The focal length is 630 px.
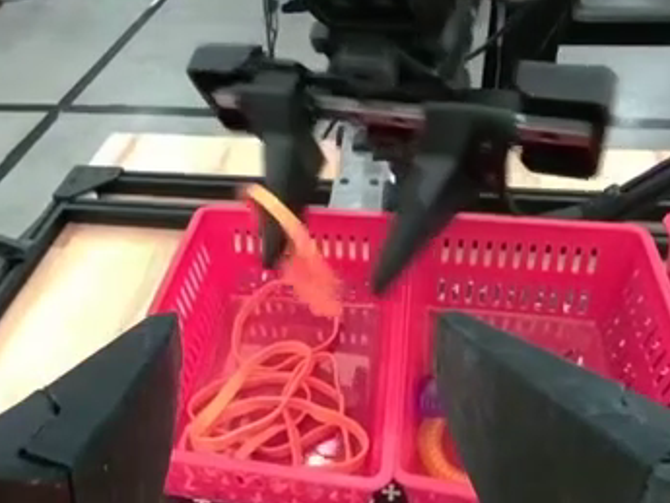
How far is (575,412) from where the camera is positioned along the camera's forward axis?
0.073 metres

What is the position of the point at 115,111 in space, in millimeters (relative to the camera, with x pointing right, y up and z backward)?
(-931, 592, -2549)

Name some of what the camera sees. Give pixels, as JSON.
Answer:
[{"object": "bands", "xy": [276, 401]}, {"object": "rubber band", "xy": [309, 280]}]

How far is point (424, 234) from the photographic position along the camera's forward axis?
0.809 ft

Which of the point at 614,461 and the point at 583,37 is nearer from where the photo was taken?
the point at 614,461

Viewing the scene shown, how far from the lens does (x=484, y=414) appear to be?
0.305ft

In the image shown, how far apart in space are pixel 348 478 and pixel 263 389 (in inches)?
3.85

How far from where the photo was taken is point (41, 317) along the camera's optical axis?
53.4cm

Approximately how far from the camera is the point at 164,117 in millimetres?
2504

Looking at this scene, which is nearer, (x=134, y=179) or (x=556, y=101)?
(x=556, y=101)

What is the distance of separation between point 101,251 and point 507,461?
571 mm

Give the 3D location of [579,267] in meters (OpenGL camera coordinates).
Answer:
(0.119, -0.007, -0.329)

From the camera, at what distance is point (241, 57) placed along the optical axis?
0.906 feet

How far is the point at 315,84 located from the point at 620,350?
0.619 feet

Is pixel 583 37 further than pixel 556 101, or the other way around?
pixel 583 37

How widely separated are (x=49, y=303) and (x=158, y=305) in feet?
1.057

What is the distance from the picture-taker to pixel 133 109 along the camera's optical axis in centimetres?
255.9

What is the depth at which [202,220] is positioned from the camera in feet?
1.084
